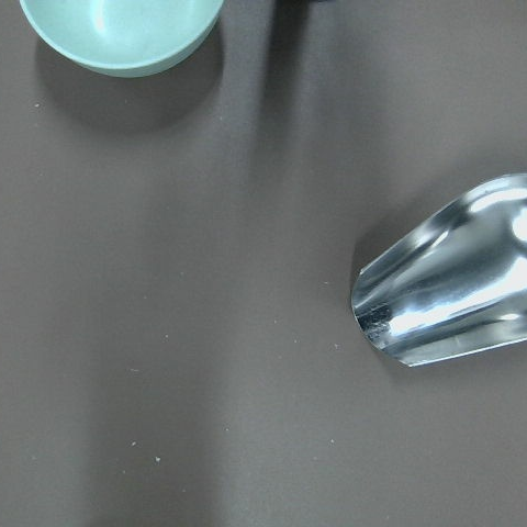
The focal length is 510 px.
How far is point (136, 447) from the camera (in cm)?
34.4
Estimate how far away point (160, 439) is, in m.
0.343
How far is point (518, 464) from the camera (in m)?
0.328
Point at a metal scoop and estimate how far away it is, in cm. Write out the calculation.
Location: (470, 282)
Endpoints: (447, 205), (485, 350)
Apparent span = √((485 - 447)² + (350 - 205)²) = 150 px
Real span ≈ 9.2 cm
Depth = focal length · real span / apparent span = 510 · 9.2 / 150 = 31.3 cm
